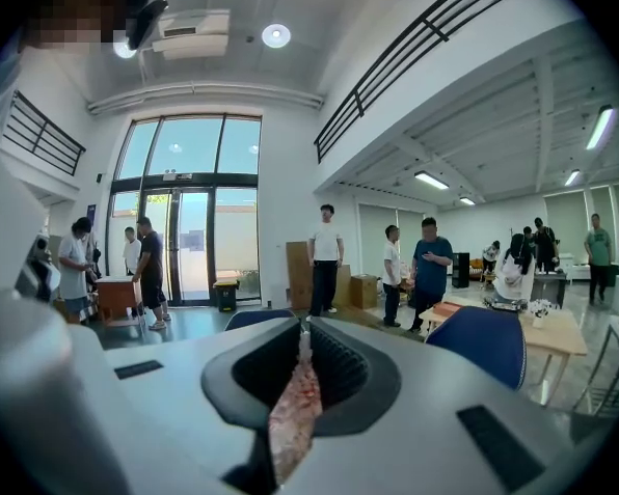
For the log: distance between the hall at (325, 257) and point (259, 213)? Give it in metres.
1.59

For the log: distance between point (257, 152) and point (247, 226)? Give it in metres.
1.74

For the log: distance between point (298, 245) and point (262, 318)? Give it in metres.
2.32

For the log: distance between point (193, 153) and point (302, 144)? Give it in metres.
2.47

